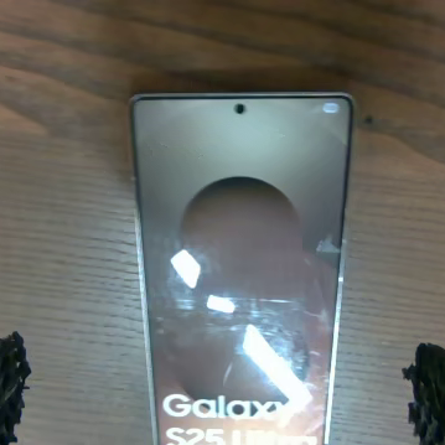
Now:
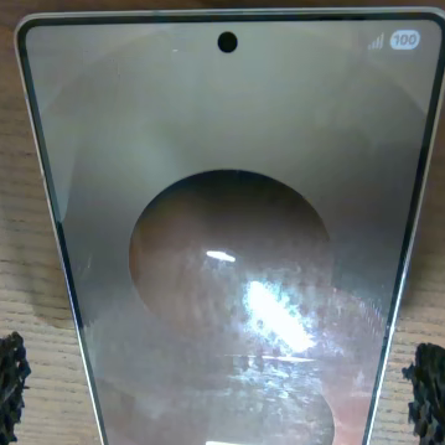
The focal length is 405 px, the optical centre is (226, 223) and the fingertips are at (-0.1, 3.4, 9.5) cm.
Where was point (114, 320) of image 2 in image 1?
[167, 275]
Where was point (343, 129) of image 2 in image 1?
[302, 154]
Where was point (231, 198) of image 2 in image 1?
[240, 194]
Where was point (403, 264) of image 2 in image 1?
[342, 234]
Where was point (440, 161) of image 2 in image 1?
[363, 175]
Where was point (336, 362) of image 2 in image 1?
[307, 303]
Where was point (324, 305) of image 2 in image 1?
[297, 263]
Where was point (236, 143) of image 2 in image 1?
[243, 162]
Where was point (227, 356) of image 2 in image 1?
[238, 299]
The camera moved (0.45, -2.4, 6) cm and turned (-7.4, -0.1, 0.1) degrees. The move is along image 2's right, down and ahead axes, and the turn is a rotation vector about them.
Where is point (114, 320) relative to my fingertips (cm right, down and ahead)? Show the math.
In image 1: (167, 275)
Lens distortion: small
Without the rotation = (167, 275) rotated by (7.4, 0.1, -0.1) degrees = (168, 223)
Shift in y = 223 - 320 = -97 px
Pixels from centre = 223 - 223 = 0 px
Depth = (focal length * move down - pixels from centre * move ahead) / shift = (405 * (-2.4) - 0 * 6) / (-97) = (-972 - 0) / (-97) = -972 / (-97) = 10.0 cm
Right of the camera = (x - centre x) * depth / focal length = (114 - 226) * 10.0 / 405 = -2.8 cm
Down from the camera = (y - centre y) * depth / focal length = (320 - 223) * 10.0 / 405 = 2.4 cm
Offset = (right, down, depth) - fingertips = (-2.8, 2.4, 10.0) - (-0.1, 3.4, 9.5) = (-2.7, -1.0, 0.5) cm
Between the fingers? maybe
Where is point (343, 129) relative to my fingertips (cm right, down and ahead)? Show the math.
In image 1: (302, 154)
Lens distortion: small
Without the rotation = (302, 154) rotated by (7.4, 0.1, -0.1) degrees = (305, 98)
Shift in x = 305 - 343 = -38 px
Pixels from centre = 305 - 226 = 79 px
Depth = (focal length * move right - pixels from centre * move ahead) / shift = (405 * 0.45 - 79 * 6) / (-38) = (182.25 - 474) / (-38) = -291.75 / (-38) = 7.7 cm
Right of the camera = (x - centre x) * depth / focal length = (343 - 226) * 7.7 / 405 = 2.2 cm
Down from the camera = (y - centre y) * depth / focal length = (129 - 223) * 7.7 / 405 = -1.8 cm
Offset = (right, down, depth) - fingertips = (2.2, -1.8, 7.7) - (-0.1, 3.4, 9.5) = (2.3, -5.2, -1.8) cm
Between the fingers? no
